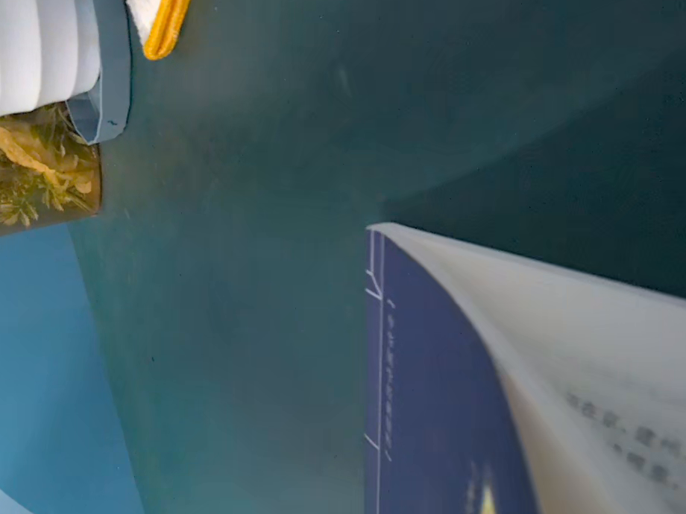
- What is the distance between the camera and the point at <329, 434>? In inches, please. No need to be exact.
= 8
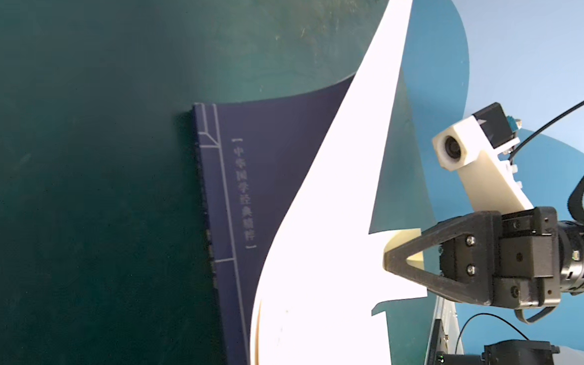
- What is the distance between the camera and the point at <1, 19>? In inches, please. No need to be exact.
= 4
